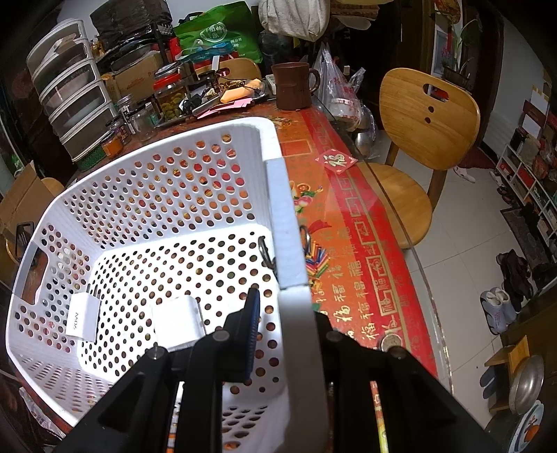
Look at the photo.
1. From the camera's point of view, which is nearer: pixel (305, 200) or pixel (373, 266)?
pixel (373, 266)
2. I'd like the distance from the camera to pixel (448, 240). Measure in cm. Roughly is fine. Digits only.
102
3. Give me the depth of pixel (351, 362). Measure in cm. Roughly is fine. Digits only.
6
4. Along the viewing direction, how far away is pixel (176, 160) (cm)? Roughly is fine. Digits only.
17
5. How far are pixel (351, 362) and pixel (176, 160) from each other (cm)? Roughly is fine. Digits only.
20
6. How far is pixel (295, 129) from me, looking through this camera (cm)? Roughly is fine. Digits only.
38
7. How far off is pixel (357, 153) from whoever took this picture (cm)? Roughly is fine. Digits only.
32
